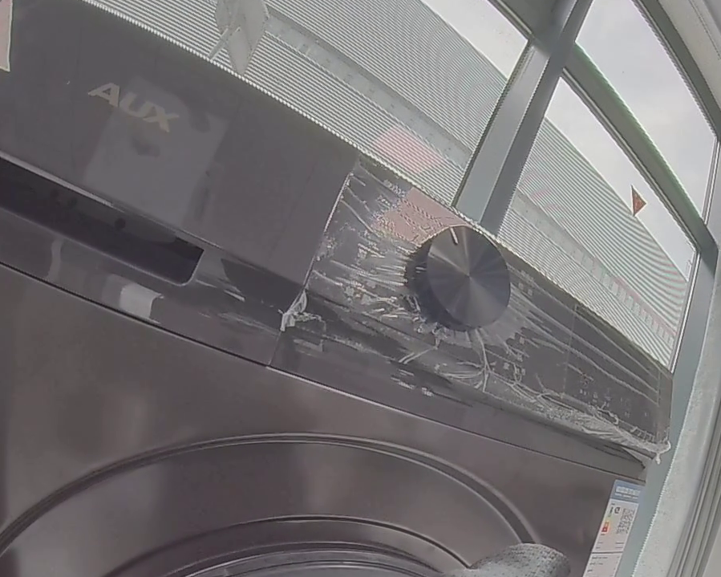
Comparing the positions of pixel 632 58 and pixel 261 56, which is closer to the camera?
pixel 261 56

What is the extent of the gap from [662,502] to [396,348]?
1894mm

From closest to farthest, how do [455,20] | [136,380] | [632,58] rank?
[136,380], [455,20], [632,58]

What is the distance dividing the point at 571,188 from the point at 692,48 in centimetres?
129.4

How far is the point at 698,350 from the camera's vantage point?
5.048ft

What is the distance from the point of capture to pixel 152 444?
18.3 cm

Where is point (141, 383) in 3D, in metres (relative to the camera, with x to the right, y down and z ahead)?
(-0.098, 0.037, 0.182)

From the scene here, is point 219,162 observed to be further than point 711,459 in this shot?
No

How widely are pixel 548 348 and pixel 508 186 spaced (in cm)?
91.2

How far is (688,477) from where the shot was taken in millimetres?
1266

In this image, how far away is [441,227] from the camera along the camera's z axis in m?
0.238

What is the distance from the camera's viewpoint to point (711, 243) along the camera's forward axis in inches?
66.68

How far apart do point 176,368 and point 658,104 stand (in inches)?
84.65

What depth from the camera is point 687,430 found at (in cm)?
136.8

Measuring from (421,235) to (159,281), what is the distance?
0.428 ft

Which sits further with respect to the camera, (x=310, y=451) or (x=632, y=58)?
(x=632, y=58)

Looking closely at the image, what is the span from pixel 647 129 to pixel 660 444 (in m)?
1.756

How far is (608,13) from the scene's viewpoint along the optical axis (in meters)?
1.404

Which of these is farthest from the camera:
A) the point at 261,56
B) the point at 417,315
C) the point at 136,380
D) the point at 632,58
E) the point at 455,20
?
the point at 632,58

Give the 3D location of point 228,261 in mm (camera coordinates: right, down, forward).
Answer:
(-58, -13, 191)

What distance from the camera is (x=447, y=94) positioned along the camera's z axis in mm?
1194

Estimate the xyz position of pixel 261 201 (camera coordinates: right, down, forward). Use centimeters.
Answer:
(-4.6, -3.9, 19.9)

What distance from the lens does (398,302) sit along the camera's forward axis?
218 millimetres
